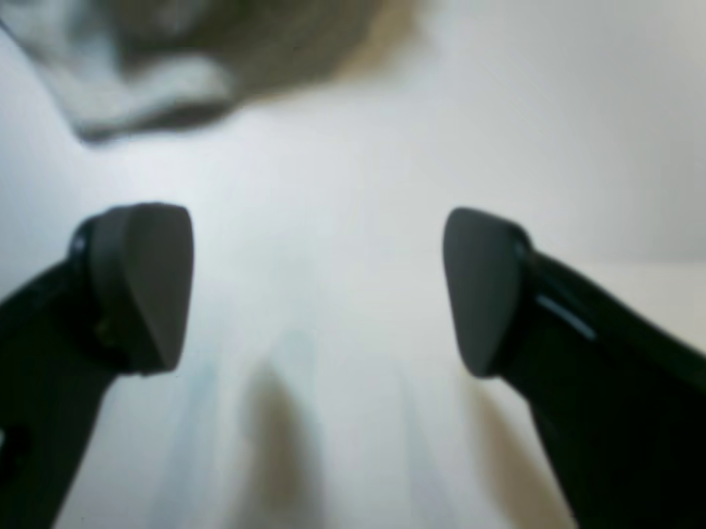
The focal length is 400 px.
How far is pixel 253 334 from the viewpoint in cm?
17.5

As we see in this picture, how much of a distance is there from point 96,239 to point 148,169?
0.14 metres

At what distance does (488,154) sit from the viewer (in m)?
0.22

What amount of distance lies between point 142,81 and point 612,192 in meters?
0.25

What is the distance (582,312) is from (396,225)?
139mm

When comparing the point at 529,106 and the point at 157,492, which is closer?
the point at 157,492

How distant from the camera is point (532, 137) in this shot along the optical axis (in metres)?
0.23

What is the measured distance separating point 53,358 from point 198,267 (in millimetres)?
121

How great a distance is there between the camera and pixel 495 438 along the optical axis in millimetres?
182

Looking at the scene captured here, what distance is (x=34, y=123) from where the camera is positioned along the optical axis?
17.9 cm

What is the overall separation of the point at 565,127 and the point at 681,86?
89 mm

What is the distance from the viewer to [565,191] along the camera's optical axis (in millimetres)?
223

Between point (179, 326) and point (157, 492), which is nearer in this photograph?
point (179, 326)

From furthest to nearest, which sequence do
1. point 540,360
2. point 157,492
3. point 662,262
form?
point 662,262
point 157,492
point 540,360

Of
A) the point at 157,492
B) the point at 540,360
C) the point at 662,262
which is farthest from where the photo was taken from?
the point at 662,262

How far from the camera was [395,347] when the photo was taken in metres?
0.18

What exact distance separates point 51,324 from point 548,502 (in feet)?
0.65

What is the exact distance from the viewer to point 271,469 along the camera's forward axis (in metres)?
0.16

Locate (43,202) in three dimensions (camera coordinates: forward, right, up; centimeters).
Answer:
(17.1, -14.1, 2.8)

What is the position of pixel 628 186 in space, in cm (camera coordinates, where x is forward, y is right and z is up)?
(23.1, 14.8, 4.2)

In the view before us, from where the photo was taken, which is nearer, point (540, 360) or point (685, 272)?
point (540, 360)

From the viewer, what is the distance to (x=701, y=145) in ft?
0.81

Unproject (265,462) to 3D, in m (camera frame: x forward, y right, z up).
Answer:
(0.163, -0.036, -0.082)
